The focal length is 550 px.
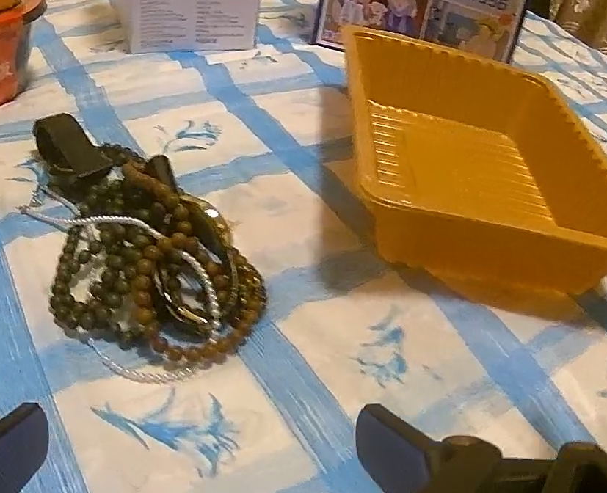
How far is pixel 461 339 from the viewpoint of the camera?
0.962 ft

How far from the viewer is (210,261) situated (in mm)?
270

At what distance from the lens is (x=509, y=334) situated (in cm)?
30.2

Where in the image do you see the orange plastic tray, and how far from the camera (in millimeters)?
(496, 165), 454 millimeters

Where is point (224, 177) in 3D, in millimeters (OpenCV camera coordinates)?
(-53, -47, 370)

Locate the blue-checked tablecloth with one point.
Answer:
(195, 429)

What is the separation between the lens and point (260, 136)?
1.373ft

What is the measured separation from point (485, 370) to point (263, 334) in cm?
12.2

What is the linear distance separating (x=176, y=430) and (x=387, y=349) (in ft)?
0.380

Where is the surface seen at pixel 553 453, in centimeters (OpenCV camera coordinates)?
(13.3, 10.2, 24.6)

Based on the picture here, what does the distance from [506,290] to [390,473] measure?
0.241m

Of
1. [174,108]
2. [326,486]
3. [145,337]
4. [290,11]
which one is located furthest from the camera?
[290,11]

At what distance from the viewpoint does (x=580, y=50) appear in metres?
0.900

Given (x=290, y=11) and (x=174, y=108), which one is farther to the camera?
(x=290, y=11)

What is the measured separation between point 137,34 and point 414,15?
0.294 m

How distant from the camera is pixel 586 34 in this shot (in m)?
1.697

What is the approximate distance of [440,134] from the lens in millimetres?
474

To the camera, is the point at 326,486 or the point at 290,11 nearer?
the point at 326,486

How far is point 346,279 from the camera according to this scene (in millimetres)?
315
